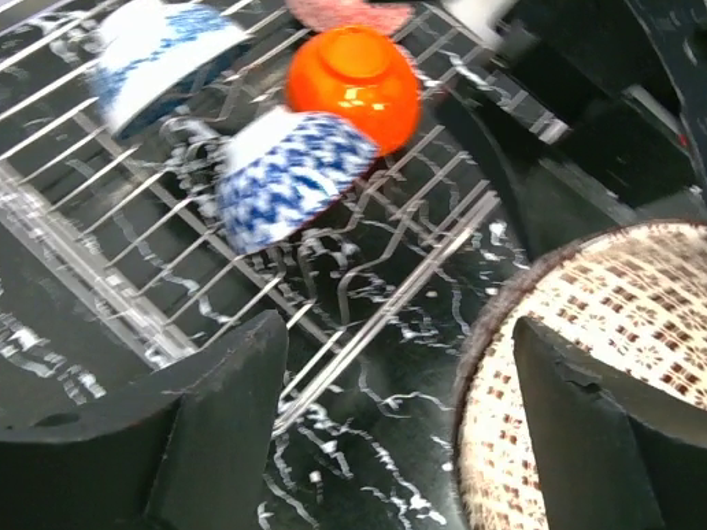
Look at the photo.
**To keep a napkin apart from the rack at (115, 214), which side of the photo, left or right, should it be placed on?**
right

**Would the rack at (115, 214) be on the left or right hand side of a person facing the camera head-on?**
right

